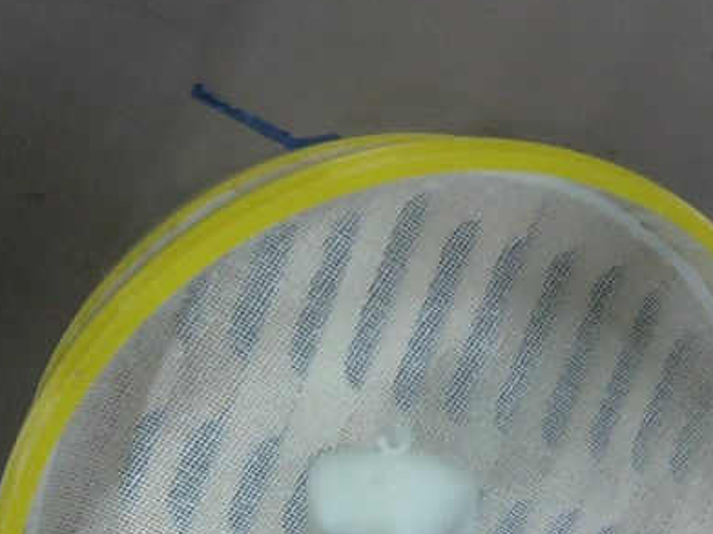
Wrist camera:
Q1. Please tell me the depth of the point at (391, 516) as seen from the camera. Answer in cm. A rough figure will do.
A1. approx. 16 cm

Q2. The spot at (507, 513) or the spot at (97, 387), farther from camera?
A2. the spot at (507, 513)

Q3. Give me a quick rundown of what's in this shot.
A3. A round, yellow-rimmed object with a light mesh surface fills most of the lower frame, with rows of dark elongated slots showing through the mesh. A pale, whitish piece with a small loop on top sits at the bottom. The background is a plain grey-brown surface with a strip of blue, tape-like material near the rim.

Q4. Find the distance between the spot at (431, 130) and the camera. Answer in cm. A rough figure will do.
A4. approx. 25 cm

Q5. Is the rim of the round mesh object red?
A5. No, the rim is yellow.

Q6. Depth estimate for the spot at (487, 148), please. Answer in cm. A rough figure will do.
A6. approx. 19 cm

